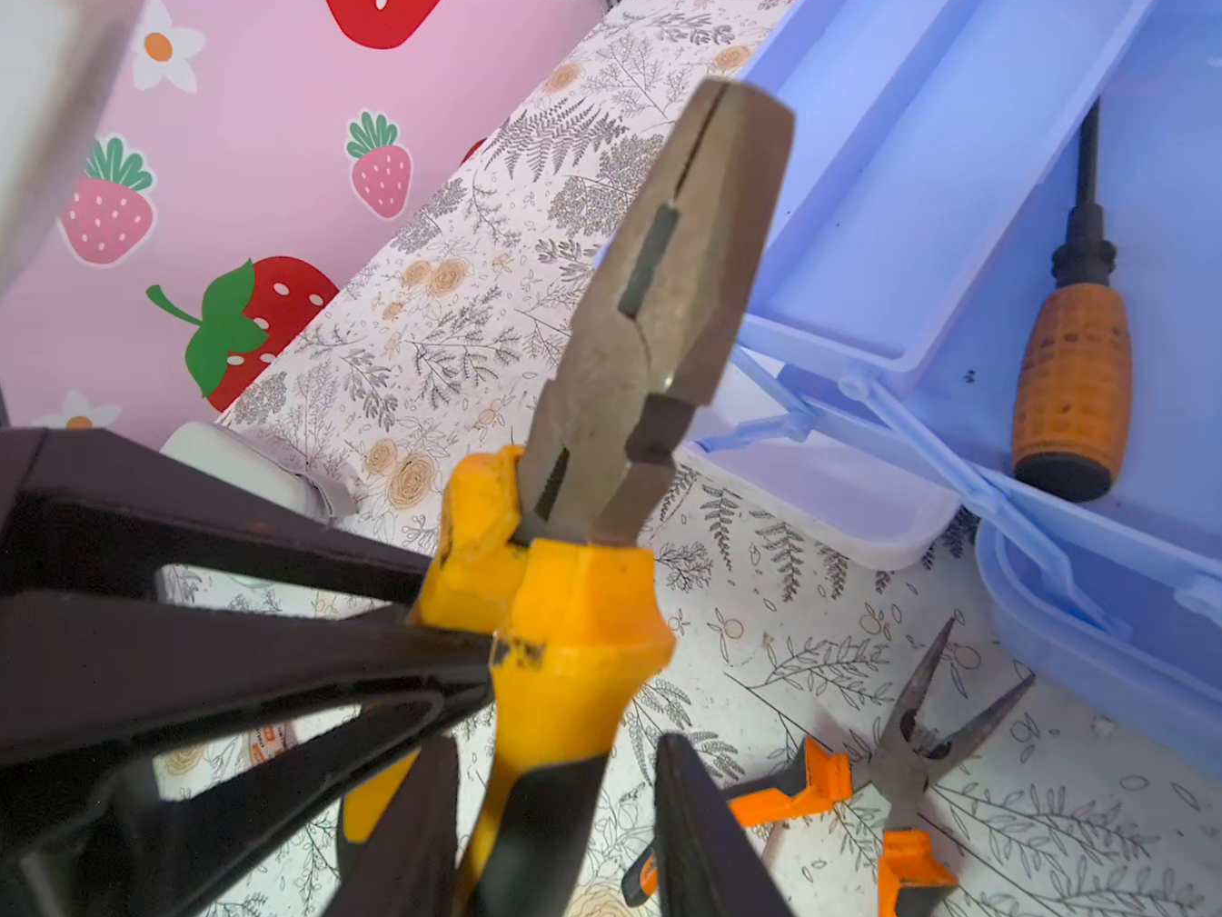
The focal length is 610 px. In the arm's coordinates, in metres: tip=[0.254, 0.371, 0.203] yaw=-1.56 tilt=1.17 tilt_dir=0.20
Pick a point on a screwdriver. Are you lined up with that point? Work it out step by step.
Screwdriver: pixel (1072, 385)
Going straight down, the gripper lands at: (548, 772)
Gap right in the picture ≈ 0.126 m
Gap up in the picture ≈ 0.095 m
Picture right, in the arm's axes = (cos(yaw), sin(yaw)) = (cos(-1.56), sin(-1.56)) = (0.011, -1.000)
Picture up, in the arm's axes = (-sin(yaw), cos(yaw)) = (1.000, 0.011)
Move = gap right * picture right + gap up * picture up = 0.126 * (0.011, -1.000) + 0.095 * (1.000, 0.011) = (0.096, -0.125) m
New position = tip + move = (0.254, 0.371) + (0.096, -0.125) = (0.350, 0.246) m
Distance to move = sqrt(0.096^2 + (-0.125)^2) = 0.158 m
Lined up (within 0.02 m)? 0.158 >= 0.02, so no
